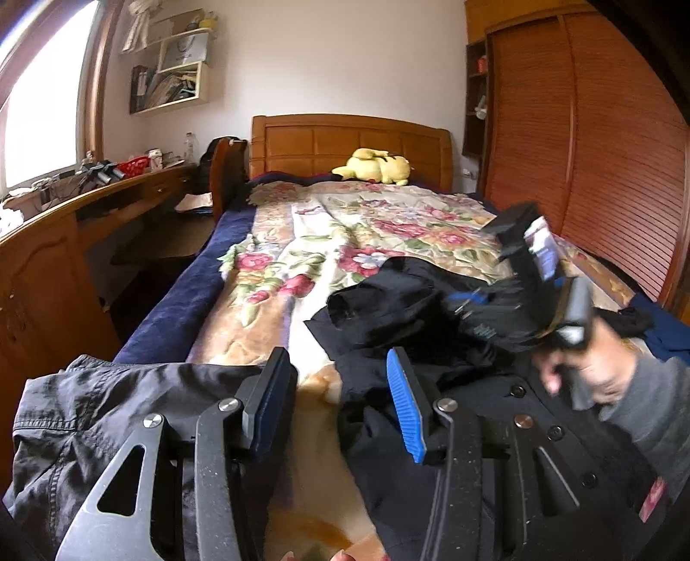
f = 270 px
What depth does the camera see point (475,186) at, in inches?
Somewhere near 71.8 inches.
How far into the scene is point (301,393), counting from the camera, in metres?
Close to 0.309 metres.
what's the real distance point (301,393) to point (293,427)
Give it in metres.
Close to 0.051 metres.
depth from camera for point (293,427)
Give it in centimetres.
Looks like 26.5 centimetres.
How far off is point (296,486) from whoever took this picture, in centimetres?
That's 20.3 centimetres.
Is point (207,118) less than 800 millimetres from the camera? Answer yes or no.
No
